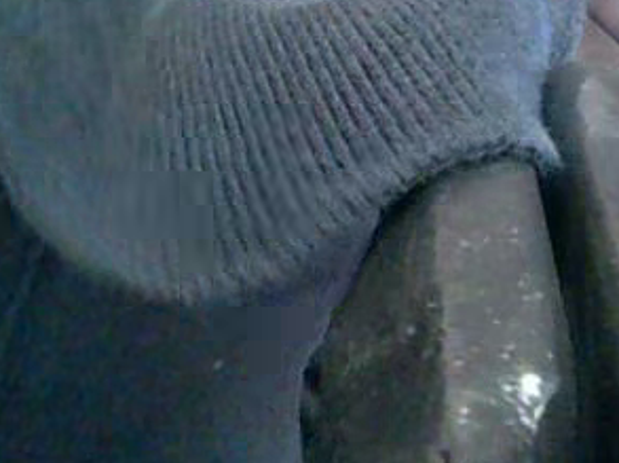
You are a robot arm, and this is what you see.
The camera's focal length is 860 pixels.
> does the point at (446,113) sit further than 15 cm away from the lens
Answer in JSON.
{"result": false}
> which one closer to camera, the point at (491,178) or the point at (575,22)? Answer in JSON.
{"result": "point at (491,178)"}
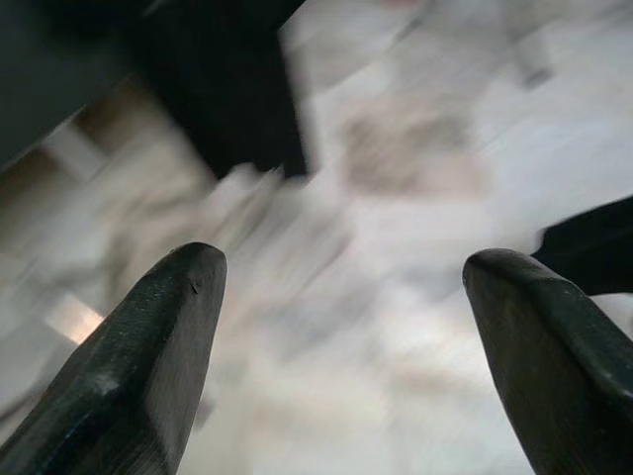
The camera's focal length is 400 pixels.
> does the point at (417,174) sit further than 50 cm away from the lens
Answer in JSON.
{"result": true}
> which one closer to camera, the point at (351,227) or the point at (102,331)? Answer in JSON.
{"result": "point at (102,331)"}
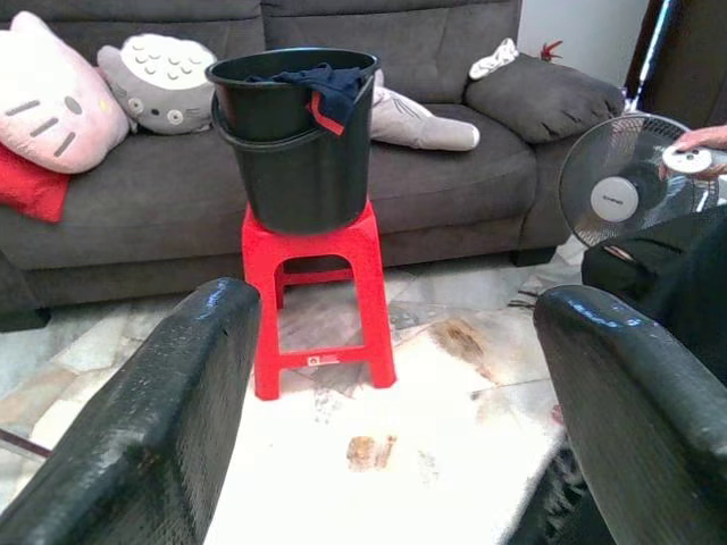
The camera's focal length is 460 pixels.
> does the point at (688,170) sit further than 56 cm away from the lens
Answer in JSON.
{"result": true}
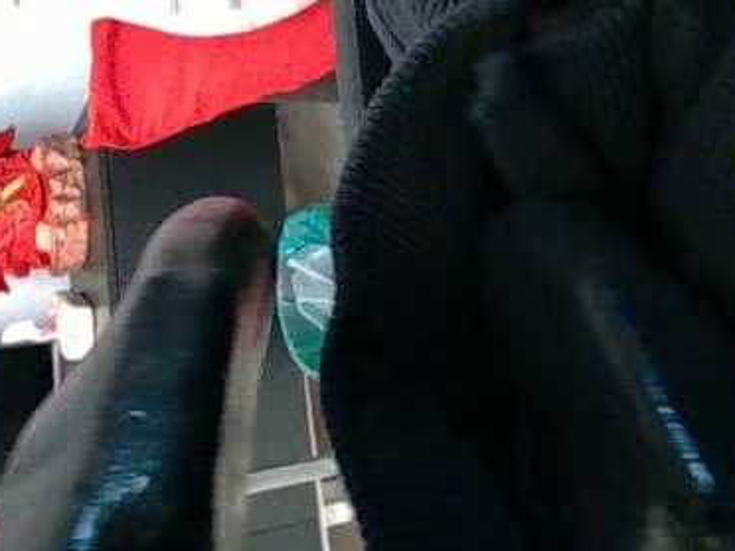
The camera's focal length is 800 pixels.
> does the point at (589,76) sit further than 4 cm away from the lens
Answer in JSON.
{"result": true}
